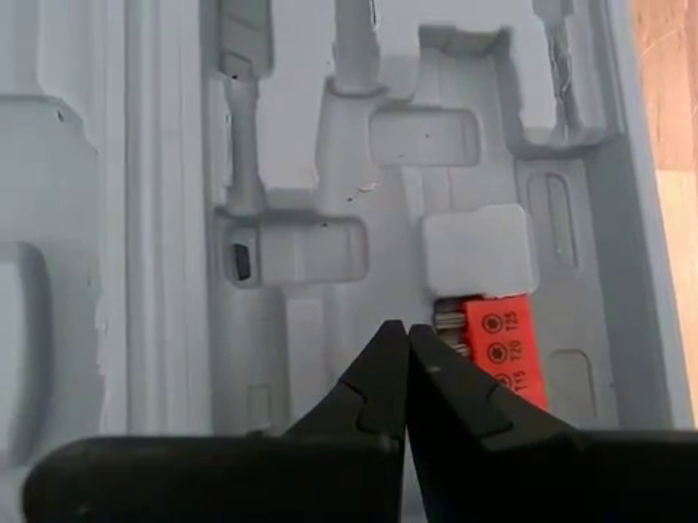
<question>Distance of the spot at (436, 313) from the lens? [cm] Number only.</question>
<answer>12.0</answer>
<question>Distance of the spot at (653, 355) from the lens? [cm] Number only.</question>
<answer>11.9</answer>
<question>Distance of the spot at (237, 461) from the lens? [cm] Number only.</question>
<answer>3.4</answer>
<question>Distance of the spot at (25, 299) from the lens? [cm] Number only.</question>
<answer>10.8</answer>
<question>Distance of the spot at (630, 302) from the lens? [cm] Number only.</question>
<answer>12.4</answer>
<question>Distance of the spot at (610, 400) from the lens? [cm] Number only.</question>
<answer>12.5</answer>
